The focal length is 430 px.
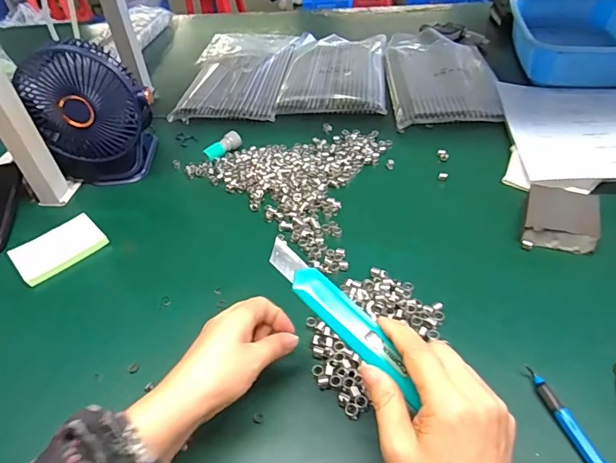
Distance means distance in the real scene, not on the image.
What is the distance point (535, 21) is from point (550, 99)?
0.27 meters

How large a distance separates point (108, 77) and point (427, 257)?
449 mm

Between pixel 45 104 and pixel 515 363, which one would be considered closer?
pixel 515 363

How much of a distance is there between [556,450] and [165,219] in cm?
47.4

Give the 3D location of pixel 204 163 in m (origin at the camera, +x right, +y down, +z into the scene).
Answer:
(-0.151, -0.099, 0.630)

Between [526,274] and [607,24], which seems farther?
[607,24]

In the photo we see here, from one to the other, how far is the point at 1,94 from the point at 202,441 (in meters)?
0.45

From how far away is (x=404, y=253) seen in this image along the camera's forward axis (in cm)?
49.1

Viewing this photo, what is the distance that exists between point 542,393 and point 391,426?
0.559 ft

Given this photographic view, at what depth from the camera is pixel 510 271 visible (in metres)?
0.46

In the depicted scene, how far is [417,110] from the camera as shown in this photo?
0.69m

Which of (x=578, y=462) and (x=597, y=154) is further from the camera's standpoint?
(x=597, y=154)

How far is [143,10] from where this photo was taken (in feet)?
3.67

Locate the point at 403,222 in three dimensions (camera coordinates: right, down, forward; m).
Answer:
(0.117, -0.011, 0.534)

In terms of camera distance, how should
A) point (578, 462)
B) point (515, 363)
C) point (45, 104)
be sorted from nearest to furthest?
point (578, 462)
point (515, 363)
point (45, 104)

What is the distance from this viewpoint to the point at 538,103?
70.5cm

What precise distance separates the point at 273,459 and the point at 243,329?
4.07 inches

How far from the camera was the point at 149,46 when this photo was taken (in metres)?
1.06

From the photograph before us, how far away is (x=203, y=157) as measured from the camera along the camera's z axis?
0.64 meters

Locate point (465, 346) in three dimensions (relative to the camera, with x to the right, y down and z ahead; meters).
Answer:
(0.140, 0.102, 0.390)

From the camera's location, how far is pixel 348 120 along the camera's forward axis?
70.5 cm

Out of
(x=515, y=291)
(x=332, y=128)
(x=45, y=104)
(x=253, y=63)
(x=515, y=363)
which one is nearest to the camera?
(x=515, y=363)

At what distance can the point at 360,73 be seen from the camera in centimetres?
80.3
